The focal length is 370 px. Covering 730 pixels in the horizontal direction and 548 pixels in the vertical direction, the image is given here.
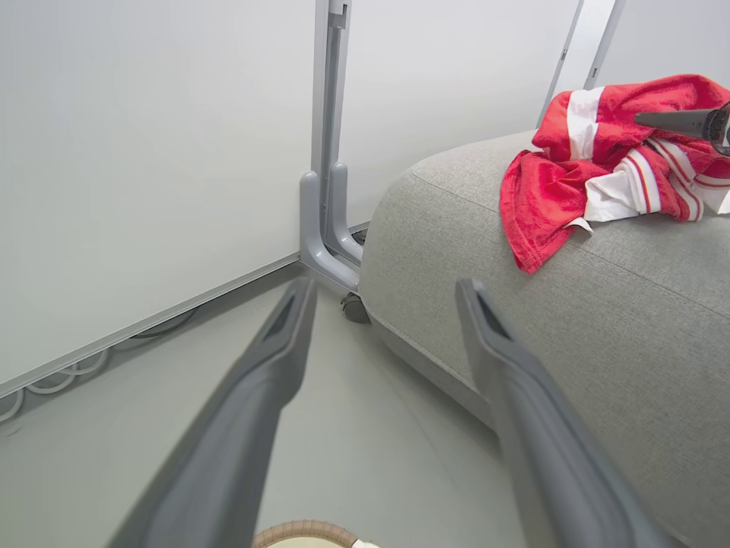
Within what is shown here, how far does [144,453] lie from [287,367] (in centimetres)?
53.3

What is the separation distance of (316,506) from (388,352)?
0.274m

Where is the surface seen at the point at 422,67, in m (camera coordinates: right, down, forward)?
(0.121, -0.440, 0.767)

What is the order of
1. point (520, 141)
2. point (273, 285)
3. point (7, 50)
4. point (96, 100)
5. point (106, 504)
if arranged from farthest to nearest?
1. point (273, 285)
2. point (520, 141)
3. point (106, 504)
4. point (96, 100)
5. point (7, 50)

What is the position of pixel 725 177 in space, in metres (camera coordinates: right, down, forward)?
(0.362, -0.097, 0.331)

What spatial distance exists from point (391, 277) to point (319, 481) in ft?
0.904

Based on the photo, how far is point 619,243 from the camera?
33.1 cm

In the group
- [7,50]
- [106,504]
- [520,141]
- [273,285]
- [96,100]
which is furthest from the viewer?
[273,285]

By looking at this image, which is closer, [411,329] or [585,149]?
[585,149]

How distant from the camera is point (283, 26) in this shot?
512mm

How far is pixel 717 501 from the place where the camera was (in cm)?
29.0

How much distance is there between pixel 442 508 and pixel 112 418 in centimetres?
45.7

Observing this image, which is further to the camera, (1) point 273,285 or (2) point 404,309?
(1) point 273,285

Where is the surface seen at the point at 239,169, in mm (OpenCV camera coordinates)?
(-188, -159, 573)

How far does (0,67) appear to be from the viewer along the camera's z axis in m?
0.339

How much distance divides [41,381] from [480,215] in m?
0.654

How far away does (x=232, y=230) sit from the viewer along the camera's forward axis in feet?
2.030

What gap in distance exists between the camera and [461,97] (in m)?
0.930

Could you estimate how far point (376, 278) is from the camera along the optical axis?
1.769ft

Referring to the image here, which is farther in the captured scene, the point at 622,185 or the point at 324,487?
the point at 324,487

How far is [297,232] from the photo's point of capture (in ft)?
2.400

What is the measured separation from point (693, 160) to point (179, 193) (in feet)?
2.001

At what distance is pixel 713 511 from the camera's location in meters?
0.295
